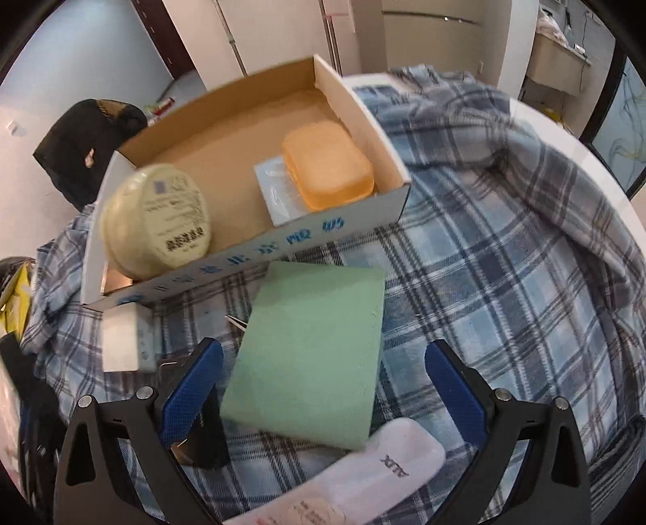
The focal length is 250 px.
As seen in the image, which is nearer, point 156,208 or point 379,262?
point 156,208

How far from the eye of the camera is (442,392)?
0.083m

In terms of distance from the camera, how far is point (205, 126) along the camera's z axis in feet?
0.683

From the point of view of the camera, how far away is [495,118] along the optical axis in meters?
0.128

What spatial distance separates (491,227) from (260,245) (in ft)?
0.474

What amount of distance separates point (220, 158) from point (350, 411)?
212 millimetres

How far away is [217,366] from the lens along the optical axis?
100 mm

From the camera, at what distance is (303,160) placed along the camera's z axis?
126mm

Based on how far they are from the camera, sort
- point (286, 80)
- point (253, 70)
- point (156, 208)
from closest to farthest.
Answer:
point (156, 208) → point (286, 80) → point (253, 70)

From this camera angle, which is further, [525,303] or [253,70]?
[253,70]

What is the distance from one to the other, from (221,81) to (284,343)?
158.9 centimetres

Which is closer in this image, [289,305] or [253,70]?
[289,305]

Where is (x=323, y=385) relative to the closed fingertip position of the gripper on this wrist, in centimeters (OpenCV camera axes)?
(0.0, 1.4, -2.9)

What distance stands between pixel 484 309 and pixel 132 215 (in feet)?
0.650

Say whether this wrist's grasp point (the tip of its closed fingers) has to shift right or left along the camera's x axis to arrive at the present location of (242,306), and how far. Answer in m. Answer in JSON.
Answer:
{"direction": "left", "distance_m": 0.049}

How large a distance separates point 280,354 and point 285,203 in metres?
0.083

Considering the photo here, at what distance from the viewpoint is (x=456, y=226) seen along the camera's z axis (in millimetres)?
139

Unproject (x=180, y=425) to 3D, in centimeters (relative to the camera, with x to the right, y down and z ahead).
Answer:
(-4.8, 5.3, 6.2)

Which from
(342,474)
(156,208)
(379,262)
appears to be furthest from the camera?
(379,262)

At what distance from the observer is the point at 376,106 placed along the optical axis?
0.177 meters

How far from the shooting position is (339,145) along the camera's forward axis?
12.7 cm

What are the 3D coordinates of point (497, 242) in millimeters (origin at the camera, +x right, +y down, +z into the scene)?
(113, -18, 130)

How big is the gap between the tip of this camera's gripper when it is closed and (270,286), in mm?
41

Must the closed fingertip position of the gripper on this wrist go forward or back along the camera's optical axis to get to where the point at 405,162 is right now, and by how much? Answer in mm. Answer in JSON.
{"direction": "forward", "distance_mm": 34}

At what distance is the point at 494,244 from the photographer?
0.428 ft

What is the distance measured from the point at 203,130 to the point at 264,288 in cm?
19.7

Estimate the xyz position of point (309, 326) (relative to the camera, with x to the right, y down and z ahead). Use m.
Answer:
(-0.006, 0.027, 0.118)
